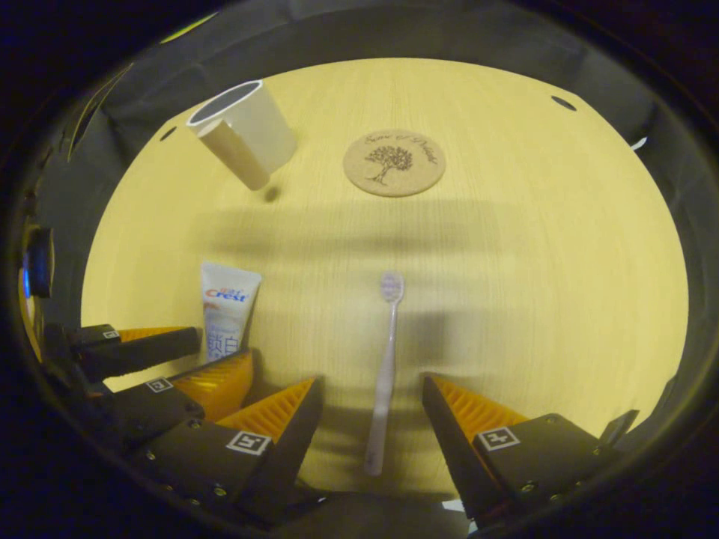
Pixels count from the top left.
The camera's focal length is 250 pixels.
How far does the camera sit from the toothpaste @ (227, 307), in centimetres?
17.3 cm

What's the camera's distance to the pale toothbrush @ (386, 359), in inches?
6.0 in

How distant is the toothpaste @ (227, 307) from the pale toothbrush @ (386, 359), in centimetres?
13.2 cm

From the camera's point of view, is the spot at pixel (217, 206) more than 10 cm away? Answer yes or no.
Yes

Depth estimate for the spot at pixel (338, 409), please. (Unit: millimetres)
150 mm

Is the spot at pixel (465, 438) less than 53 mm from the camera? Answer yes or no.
No

